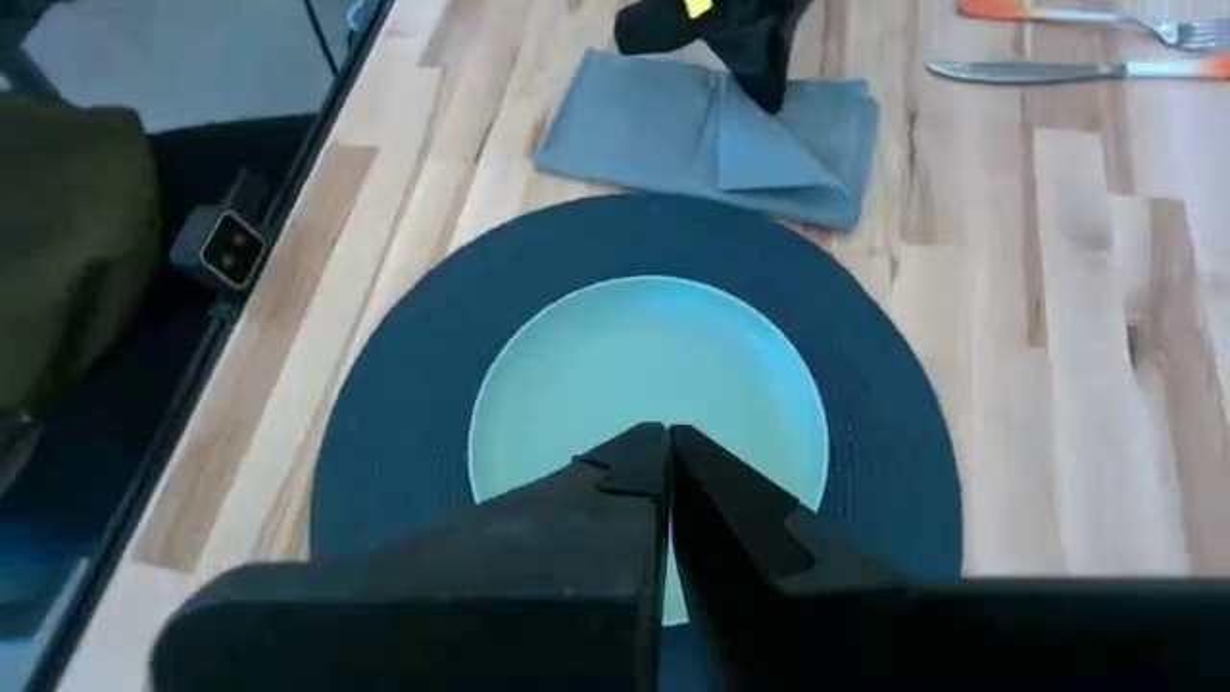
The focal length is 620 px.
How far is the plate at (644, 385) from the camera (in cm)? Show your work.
True size ≈ 19.6 cm
Edges: (480, 387), (818, 394)
Size in pixels = √((818 - 480)² + (394 - 387)²) = 338 px
Depth = focal length × true size / size in pixels = 620 × 19.6 / 338 = 36.0 cm
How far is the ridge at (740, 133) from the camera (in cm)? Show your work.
True size ≈ 24.2 cm
Edges: (563, 99), (874, 160)
Size in pixels = √((874 - 563)² + (160 - 99)²) = 317 px
Depth = focal length × true size / size in pixels = 620 × 24.2 / 317 = 47.3 cm
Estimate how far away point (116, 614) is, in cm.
36.6
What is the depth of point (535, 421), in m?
0.37
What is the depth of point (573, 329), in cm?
38.7
